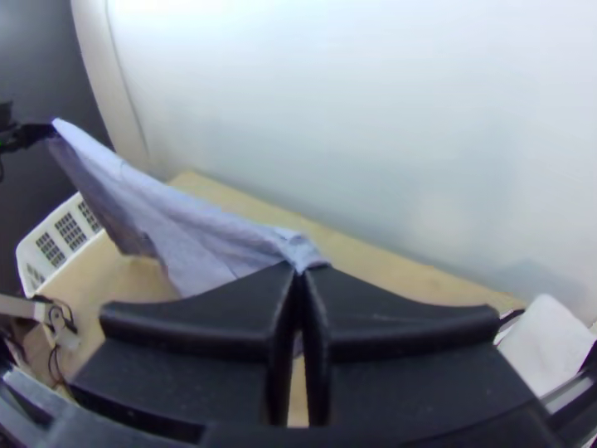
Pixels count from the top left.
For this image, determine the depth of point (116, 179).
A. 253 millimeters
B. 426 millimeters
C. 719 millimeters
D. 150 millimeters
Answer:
D.
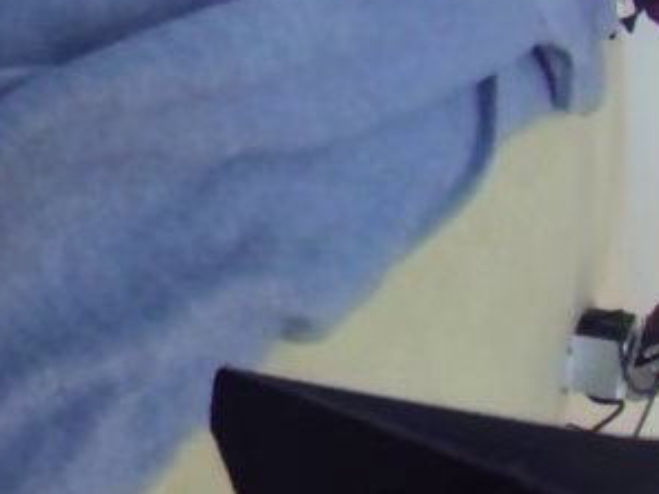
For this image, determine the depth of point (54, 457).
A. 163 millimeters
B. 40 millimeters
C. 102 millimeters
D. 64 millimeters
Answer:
A.
